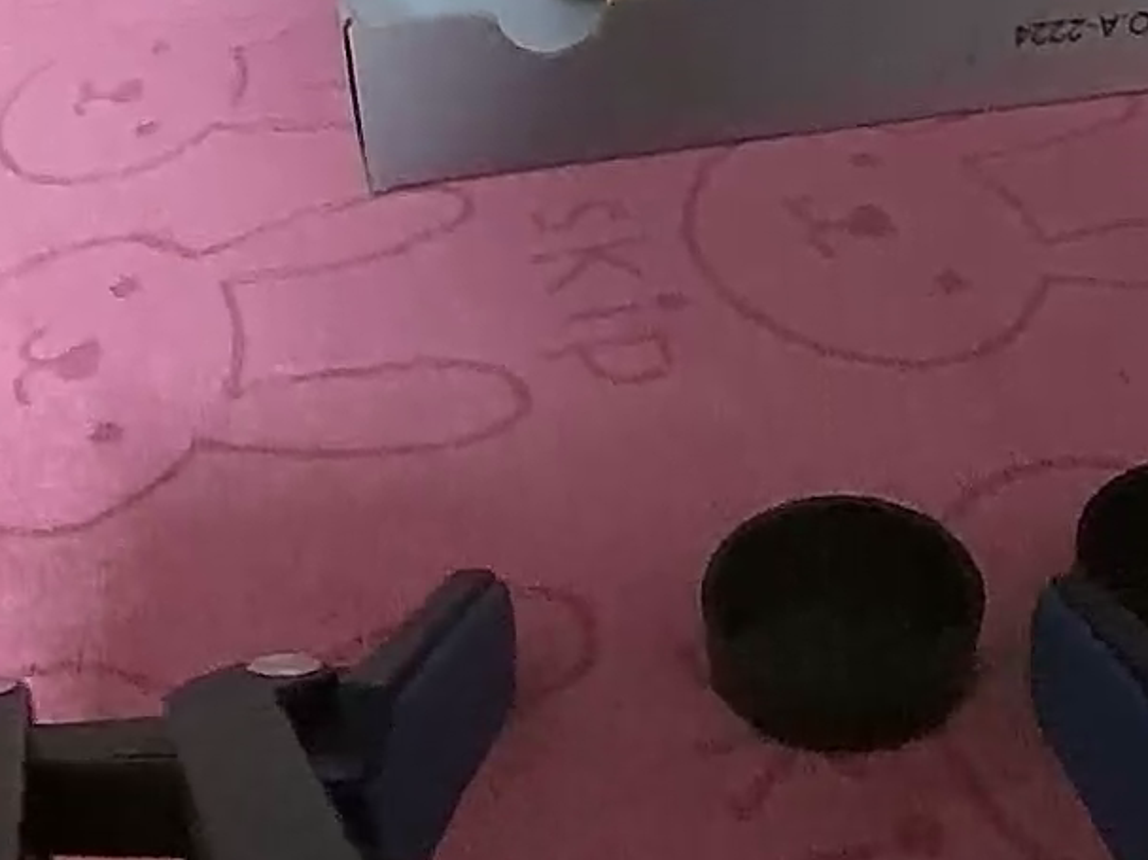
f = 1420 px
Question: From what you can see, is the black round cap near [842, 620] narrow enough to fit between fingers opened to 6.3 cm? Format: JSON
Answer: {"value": true}

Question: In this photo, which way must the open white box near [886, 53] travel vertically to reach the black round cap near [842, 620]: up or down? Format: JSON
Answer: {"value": "down"}

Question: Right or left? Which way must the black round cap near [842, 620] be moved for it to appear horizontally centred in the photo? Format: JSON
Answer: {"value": "left"}

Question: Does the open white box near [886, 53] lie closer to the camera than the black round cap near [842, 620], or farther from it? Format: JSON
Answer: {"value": "farther"}

